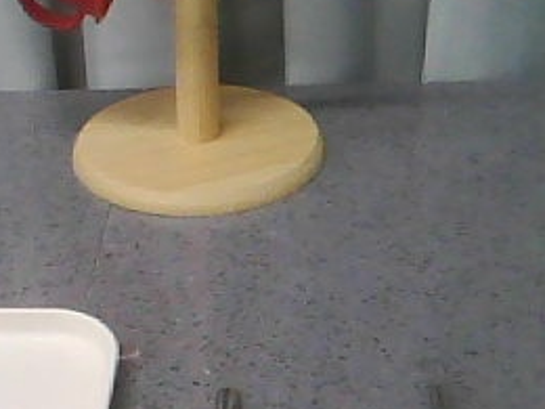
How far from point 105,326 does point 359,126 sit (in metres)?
0.239

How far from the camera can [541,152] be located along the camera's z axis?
61.9 cm

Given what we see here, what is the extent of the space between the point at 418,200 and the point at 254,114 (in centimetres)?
12.0

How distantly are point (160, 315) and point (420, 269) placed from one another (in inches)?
5.09

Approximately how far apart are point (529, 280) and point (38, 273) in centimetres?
23.6

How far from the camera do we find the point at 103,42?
703 millimetres

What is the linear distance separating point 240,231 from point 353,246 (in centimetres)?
5.9

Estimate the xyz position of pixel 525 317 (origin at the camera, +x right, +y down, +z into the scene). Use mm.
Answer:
(112, 51, 484)

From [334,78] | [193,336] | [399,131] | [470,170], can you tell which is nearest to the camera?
[193,336]

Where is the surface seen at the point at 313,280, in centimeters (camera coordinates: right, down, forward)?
(2.0, 3.7, 50.6)

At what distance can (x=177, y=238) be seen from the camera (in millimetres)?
538

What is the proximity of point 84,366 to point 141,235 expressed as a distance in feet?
0.367

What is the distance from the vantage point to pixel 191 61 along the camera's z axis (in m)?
0.586

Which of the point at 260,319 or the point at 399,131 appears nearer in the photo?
the point at 260,319

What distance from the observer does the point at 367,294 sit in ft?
1.630

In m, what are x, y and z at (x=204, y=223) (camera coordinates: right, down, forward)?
(-0.036, 0.010, 0.551)

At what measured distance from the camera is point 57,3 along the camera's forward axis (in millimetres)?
584

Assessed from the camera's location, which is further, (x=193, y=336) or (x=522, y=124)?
(x=522, y=124)

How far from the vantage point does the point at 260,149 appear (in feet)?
1.961

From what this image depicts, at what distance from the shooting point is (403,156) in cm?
61.4

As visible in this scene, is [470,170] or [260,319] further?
[470,170]

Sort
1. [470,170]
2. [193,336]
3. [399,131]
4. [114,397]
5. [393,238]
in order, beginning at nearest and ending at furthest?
1. [114,397]
2. [193,336]
3. [393,238]
4. [470,170]
5. [399,131]

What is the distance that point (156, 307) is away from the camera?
1.594 ft
